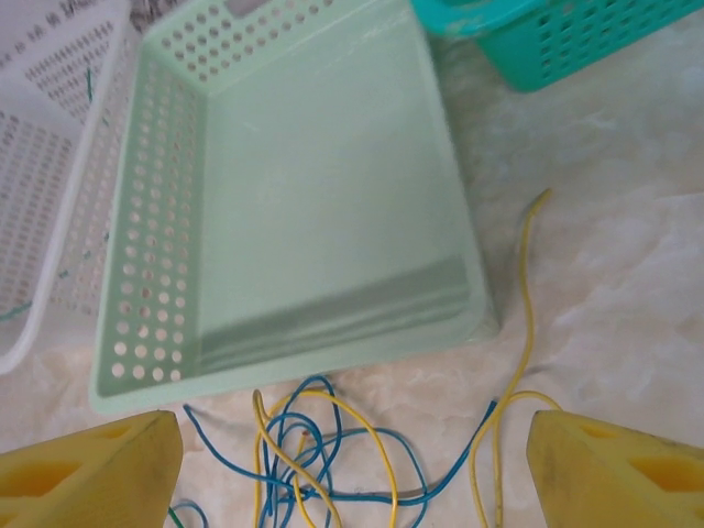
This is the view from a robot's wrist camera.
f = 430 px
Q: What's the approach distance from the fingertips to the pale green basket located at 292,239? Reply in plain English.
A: To be level with the pale green basket located at 292,239, the gripper must still advance 9.7 in.
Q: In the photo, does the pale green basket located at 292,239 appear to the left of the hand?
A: yes
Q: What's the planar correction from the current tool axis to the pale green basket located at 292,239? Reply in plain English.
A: To center the pale green basket located at 292,239 on the tool axis, the gripper moves 1.8 in left and 2.1 in down.
